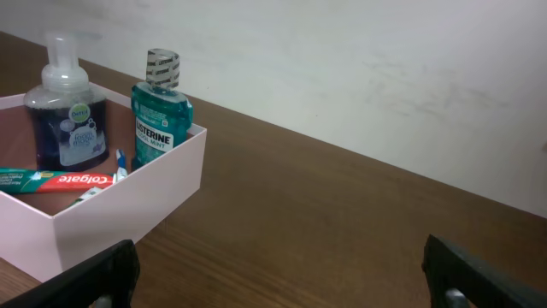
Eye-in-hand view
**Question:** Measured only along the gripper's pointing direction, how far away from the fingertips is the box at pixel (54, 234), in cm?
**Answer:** Approx. 7.6 cm

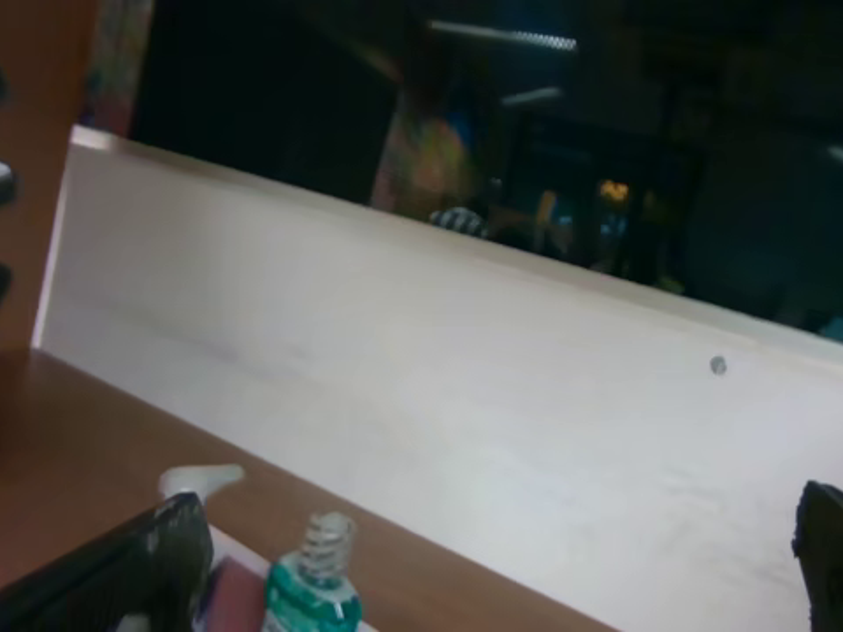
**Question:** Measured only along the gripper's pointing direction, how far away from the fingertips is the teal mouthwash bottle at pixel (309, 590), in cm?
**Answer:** Approx. 19.9 cm

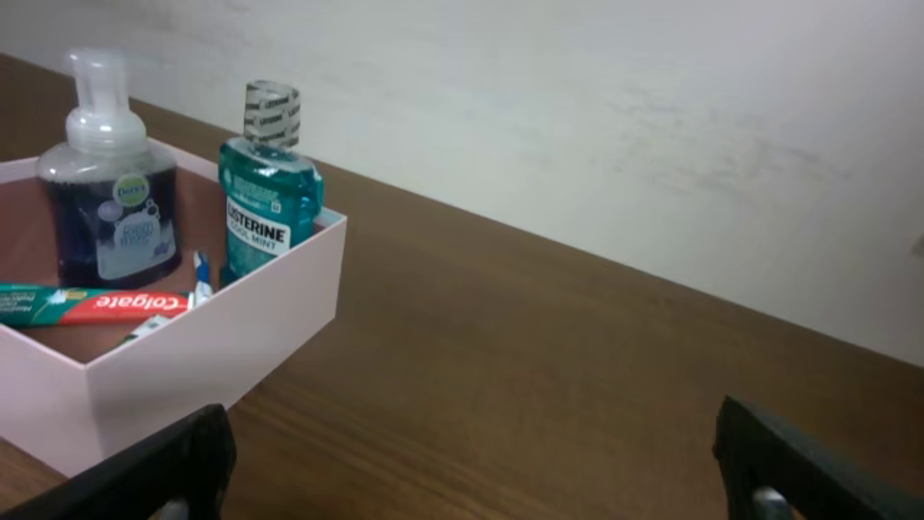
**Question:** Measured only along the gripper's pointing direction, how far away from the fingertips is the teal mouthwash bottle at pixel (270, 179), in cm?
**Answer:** Approx. 21.1 cm

